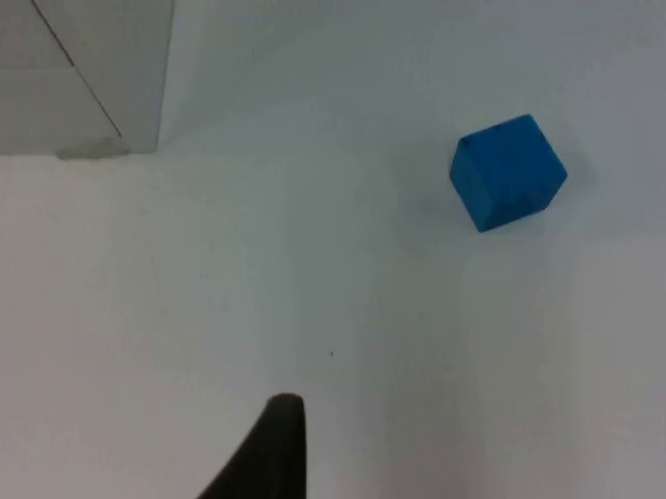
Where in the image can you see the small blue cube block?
(509,172)

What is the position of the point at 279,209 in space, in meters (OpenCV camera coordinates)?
(-0.037, -0.041, 0.443)

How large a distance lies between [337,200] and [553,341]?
6.68 inches

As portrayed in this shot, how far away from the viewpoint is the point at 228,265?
0.429 meters

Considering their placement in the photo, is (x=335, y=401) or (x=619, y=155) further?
(x=619, y=155)

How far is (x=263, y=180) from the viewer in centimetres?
45.3

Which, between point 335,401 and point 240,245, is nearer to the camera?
point 335,401

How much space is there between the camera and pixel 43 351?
41.2 cm

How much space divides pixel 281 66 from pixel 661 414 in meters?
0.356

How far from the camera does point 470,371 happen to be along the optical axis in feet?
1.290

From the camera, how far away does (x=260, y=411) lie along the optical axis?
391mm

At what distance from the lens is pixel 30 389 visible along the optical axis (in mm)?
403

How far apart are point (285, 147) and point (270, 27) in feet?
0.372

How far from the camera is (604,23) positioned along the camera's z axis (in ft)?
1.618

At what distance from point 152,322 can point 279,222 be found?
0.353 ft

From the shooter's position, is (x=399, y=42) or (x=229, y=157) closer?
(x=229, y=157)

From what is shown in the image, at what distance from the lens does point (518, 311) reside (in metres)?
0.407

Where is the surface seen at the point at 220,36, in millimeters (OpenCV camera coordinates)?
(-89, -183, 506)
